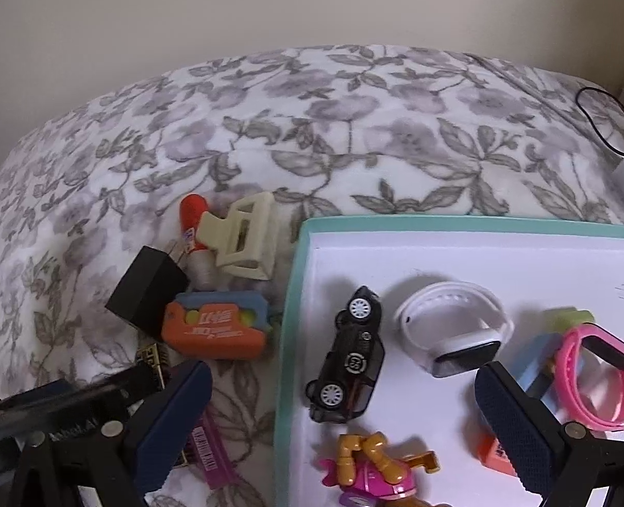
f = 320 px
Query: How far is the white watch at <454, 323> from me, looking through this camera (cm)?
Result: 16.7 centimetres from the camera.
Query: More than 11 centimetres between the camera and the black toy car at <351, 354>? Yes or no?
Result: Yes
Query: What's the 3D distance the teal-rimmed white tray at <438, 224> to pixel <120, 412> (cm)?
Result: The distance is about 19.5 centimetres.
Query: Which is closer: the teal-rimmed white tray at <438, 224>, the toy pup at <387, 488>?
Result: The toy pup is nearer.
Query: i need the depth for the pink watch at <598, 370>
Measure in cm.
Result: Looks like 11.5 centimetres.
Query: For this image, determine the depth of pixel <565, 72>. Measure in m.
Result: The depth is 0.318 metres.
